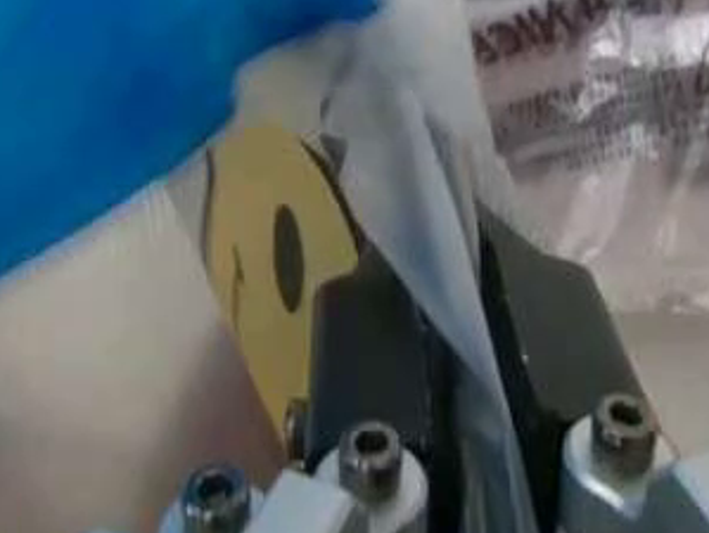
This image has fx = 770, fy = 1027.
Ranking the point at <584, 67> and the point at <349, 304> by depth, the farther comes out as the point at <584, 67>.
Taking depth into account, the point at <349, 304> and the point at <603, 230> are 311mm apart.
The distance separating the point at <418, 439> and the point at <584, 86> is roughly 318mm.
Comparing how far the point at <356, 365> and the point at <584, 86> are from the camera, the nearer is the point at <356, 365>.
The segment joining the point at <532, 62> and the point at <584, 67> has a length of 26mm.
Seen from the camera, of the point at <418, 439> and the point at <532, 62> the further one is the point at <532, 62>.
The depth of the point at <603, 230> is 397mm.
